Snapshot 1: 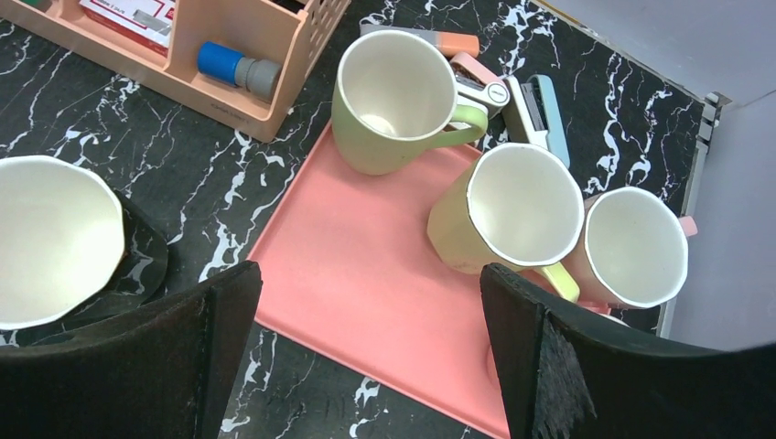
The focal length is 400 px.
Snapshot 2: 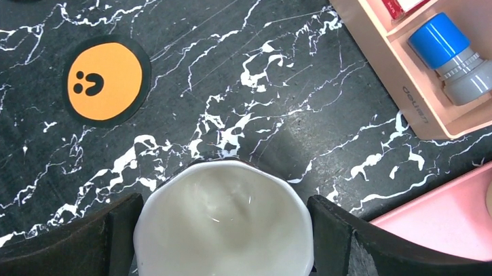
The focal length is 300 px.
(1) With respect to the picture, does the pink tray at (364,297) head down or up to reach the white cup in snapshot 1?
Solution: Up.
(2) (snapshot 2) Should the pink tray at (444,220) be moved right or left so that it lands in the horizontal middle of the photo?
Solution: Left.
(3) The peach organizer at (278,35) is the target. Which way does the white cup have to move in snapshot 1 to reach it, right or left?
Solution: Right.
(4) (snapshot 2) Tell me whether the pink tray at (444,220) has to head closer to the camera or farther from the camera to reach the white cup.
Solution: Closer.
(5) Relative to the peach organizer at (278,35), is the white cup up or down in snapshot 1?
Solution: Down.
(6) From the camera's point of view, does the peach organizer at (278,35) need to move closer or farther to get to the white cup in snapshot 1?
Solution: Closer.
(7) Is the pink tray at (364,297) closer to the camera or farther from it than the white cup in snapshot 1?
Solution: Farther.
